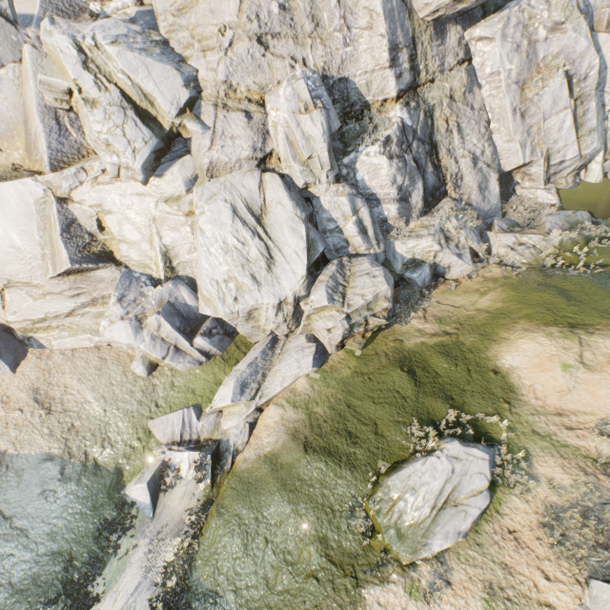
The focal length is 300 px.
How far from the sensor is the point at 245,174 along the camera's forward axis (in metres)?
12.6

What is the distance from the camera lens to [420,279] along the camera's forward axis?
12.7 m

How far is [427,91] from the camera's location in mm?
13289

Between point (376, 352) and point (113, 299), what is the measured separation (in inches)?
435

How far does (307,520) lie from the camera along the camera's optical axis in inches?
352

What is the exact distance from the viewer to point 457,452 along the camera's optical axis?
876cm

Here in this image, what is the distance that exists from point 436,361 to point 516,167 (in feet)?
35.8

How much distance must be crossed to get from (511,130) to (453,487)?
49.2ft

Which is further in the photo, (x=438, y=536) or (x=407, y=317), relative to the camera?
(x=407, y=317)

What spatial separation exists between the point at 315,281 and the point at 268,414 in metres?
5.38

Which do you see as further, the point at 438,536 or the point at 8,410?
the point at 8,410

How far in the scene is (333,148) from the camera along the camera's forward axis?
12.6 meters

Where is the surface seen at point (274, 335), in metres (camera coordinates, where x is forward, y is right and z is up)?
(13.24, -1.30, -1.30)

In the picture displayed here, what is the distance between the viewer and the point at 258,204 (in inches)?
491

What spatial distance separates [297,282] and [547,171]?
14.0 m

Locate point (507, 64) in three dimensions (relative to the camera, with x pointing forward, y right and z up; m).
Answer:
(12.94, 8.59, 10.21)

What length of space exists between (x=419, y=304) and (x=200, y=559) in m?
11.7

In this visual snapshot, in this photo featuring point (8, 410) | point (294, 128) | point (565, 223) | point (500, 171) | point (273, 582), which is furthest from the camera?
point (500, 171)

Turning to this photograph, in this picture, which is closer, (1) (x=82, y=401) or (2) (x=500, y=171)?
(1) (x=82, y=401)

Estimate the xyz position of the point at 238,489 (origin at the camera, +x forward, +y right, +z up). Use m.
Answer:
(9.97, -2.17, -6.03)

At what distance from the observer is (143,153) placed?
12.0 m

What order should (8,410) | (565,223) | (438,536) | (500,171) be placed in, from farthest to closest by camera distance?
(500,171)
(565,223)
(8,410)
(438,536)

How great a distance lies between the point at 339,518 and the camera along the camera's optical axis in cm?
876
